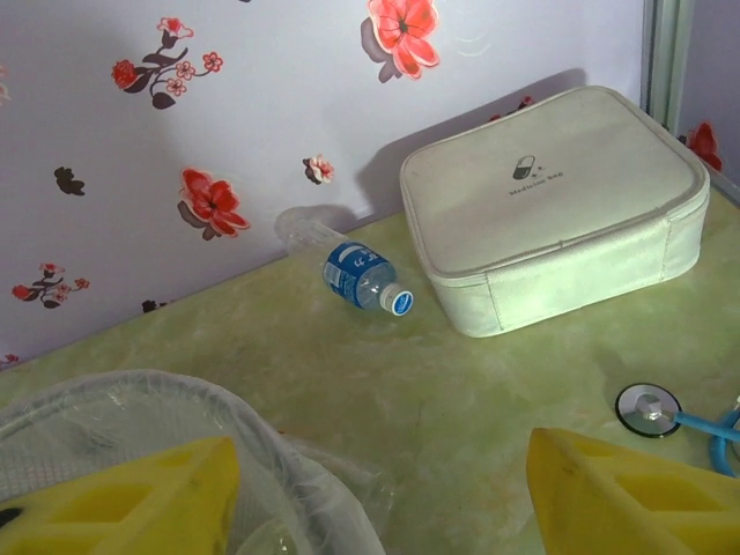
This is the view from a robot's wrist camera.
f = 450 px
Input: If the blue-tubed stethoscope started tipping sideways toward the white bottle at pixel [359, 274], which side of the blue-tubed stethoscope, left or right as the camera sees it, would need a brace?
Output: Left
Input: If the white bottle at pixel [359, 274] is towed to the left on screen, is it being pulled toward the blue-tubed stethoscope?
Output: No
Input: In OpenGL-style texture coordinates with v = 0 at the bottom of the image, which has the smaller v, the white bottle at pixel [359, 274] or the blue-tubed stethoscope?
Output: The blue-tubed stethoscope
